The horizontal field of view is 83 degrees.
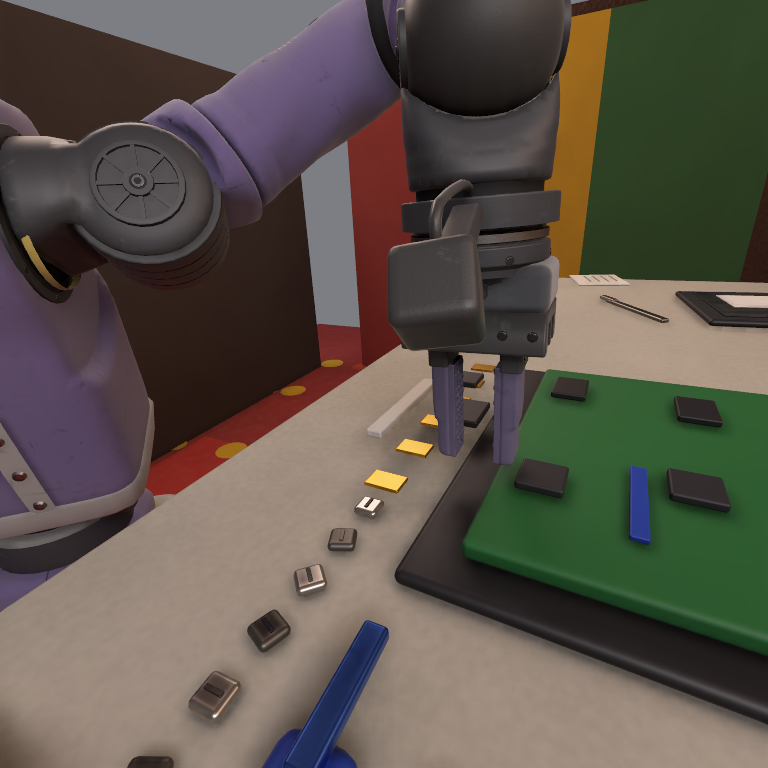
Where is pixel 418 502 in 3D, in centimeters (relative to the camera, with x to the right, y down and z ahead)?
(2.0, 6.8, 24.9)

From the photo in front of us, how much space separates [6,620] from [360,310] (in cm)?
227.2

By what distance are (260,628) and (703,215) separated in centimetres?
200.3

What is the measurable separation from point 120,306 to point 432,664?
67.44 inches

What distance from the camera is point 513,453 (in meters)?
0.23

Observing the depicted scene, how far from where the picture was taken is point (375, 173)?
208.8 cm

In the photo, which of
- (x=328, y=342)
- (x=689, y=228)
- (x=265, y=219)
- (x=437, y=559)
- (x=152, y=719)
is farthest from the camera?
(x=328, y=342)

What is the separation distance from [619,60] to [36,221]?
1.97m

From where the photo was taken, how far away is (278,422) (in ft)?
6.57

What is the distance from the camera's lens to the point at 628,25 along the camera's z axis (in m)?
1.50

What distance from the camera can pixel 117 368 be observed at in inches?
14.90

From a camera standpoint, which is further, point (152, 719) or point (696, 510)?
point (696, 510)

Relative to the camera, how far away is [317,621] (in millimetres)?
180

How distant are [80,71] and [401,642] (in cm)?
182.9

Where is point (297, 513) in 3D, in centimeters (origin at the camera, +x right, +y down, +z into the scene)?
(-4.9, 7.3, 24.5)

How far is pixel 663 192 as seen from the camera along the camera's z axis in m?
1.62

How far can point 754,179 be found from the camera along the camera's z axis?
1.50 metres

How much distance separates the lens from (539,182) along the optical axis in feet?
0.58

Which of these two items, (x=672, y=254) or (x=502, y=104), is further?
(x=672, y=254)

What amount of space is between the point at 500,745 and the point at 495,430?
0.13 m

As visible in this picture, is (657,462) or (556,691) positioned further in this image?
(657,462)

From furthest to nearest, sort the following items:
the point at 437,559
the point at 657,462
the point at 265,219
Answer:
1. the point at 265,219
2. the point at 657,462
3. the point at 437,559

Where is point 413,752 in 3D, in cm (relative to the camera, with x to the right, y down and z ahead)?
(0.9, 11.5, 13.5)
